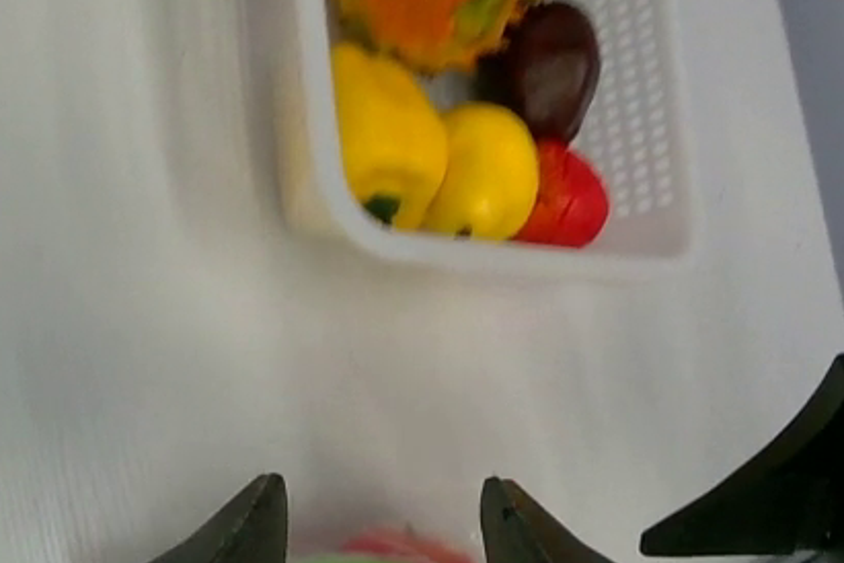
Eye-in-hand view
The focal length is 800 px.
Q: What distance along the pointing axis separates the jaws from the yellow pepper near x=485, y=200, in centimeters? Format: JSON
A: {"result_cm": 24.6}
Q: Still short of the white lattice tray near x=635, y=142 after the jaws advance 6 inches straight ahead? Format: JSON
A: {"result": true}
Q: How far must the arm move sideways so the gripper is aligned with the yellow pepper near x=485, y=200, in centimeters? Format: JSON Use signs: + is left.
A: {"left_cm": -4.3}
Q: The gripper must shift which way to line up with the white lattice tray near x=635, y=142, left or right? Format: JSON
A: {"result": "right"}
